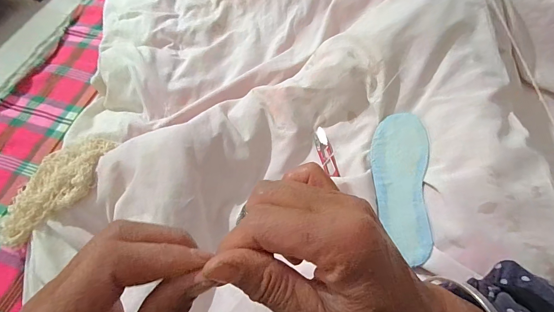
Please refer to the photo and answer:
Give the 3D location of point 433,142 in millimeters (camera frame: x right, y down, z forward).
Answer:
(235, -20, 460)

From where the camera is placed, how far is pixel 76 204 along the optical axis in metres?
0.489

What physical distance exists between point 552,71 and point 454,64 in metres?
0.313

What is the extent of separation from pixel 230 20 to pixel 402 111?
47.7cm

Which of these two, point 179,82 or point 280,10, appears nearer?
point 179,82

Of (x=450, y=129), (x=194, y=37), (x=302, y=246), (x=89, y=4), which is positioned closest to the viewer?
(x=302, y=246)

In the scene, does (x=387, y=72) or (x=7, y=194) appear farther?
(x=7, y=194)

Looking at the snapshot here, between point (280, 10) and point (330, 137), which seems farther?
point (280, 10)

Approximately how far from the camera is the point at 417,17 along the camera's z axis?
53.8cm

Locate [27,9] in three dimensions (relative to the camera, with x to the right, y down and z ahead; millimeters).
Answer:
(-1545, -904, 1892)

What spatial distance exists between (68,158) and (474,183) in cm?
61.1

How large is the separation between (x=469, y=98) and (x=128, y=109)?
0.639 metres

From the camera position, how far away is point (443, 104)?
0.492 m

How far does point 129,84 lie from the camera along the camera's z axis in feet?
2.090

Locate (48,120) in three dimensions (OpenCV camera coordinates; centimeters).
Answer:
(-50.4, -7.8, 67.4)

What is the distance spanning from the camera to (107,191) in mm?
480

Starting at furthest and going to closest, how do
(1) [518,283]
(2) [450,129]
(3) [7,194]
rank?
(3) [7,194] > (2) [450,129] > (1) [518,283]

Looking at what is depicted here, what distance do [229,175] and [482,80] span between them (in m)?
0.443

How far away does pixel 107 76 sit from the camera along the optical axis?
25.29 inches

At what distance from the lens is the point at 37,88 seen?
712 mm

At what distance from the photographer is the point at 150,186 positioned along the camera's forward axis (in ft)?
1.439

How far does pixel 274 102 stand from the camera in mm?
540

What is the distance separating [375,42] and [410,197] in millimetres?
272
